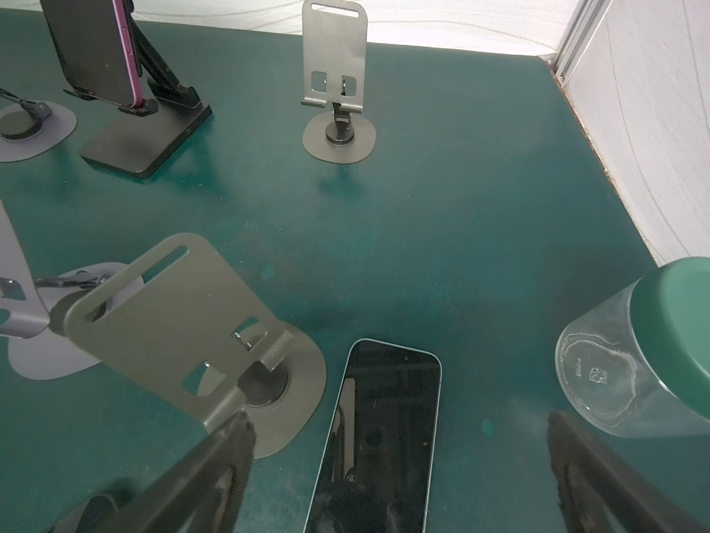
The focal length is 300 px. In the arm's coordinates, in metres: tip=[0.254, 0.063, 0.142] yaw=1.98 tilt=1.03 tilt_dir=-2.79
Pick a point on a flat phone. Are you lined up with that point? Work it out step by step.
Flat phone: pixel (376, 443)
Where the gripper would land if lowered straight down: (378, 445)
Gap right in the picture ≈ -0.001 m
Gap up in the picture ≈ 0.002 m
Picture right, in the arm's axes = (cos(yaw), sin(yaw)) = (cos(1.98), sin(1.98)) = (-0.398, 0.917)
Picture up, in the arm's axes = (-sin(yaw), cos(yaw)) = (-0.917, -0.398)
Move = gap right · picture right + gap up · picture up = -0.001 · (-0.398, 0.917) + 0.002 · (-0.917, -0.398) = (-0.001, -0.002) m
Goal = tip + move = (0.254, 0.063) + (-0.001, -0.002) = (0.253, 0.061) m
Length of the move = √((-0.001)² + (-0.002)²) = 0.002 m
Lined up (within 0.02 m)? 0.002 < 0.02, so yes
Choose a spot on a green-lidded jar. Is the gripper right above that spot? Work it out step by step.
Green-lidded jar: pixel (680, 351)
Where the gripper would land if lowered straight down: (378, 445)
Gap right in the picture ≈ 0.142 m
Gap up in the picture ≈ 0.032 m
Picture right, in the arm's axes = (cos(yaw), sin(yaw)) = (cos(1.98), sin(1.98)) = (-0.398, 0.917)
Picture up, in the arm's axes = (-sin(yaw), cos(yaw)) = (-0.917, -0.398)
Move = gap right · picture right + gap up · picture up = 0.142 · (-0.398, 0.917) + 0.032 · (-0.917, -0.398) = (-0.086, 0.117) m
Goal = tip + move = (0.254, 0.063) + (-0.086, 0.117) = (0.168, 0.180) m
Length of the move = √((-0.086)² + 0.117²) = 0.145 m
Lined up (within 0.02 m)? 0.145 ≥ 0.02, so no
